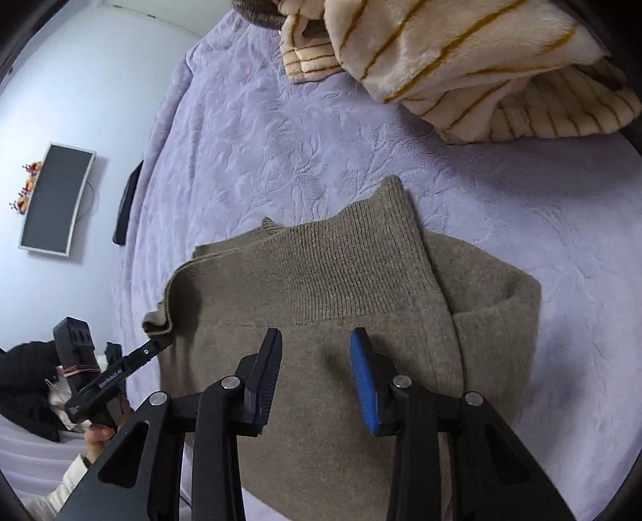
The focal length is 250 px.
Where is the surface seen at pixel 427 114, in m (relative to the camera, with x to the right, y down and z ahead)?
(0.067, -0.095, 0.114)

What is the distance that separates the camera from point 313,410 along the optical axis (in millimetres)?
152

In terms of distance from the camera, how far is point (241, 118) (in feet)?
0.958

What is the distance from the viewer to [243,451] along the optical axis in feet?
0.638

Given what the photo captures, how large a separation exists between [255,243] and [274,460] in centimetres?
19.6

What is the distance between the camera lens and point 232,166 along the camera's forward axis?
282mm

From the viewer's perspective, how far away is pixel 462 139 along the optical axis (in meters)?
0.117

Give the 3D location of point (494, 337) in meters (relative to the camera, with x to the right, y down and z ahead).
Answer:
(0.087, 0.031, 0.094)

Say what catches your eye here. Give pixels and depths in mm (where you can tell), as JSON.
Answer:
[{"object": "sweater", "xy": [341, 273], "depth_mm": 157}, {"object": "dark screen", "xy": [51, 200]}]

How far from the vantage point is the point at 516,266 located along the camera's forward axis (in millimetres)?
104

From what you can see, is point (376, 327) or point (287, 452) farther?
point (287, 452)

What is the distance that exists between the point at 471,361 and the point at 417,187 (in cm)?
11.0

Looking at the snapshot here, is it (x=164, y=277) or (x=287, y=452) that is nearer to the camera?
(x=287, y=452)

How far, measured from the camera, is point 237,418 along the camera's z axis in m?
0.065

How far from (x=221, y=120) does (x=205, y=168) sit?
9.1 centimetres

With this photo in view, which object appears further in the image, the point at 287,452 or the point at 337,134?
the point at 337,134

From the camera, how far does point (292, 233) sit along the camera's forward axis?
0.183m

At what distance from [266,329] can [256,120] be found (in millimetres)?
256
